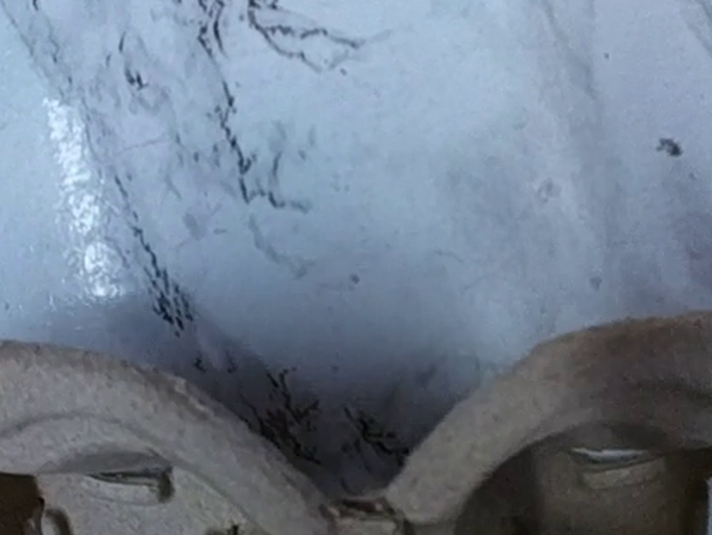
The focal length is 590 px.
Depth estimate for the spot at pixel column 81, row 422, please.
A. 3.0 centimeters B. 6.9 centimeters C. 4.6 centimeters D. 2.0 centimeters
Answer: B
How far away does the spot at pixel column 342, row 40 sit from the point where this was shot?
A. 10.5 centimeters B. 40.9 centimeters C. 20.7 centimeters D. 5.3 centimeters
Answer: A
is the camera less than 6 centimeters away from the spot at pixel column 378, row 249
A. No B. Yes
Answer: A
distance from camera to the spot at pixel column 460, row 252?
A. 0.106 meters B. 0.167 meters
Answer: A
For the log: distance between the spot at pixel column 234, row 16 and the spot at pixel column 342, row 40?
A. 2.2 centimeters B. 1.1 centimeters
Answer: A
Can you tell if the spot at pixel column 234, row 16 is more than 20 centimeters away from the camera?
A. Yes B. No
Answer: B
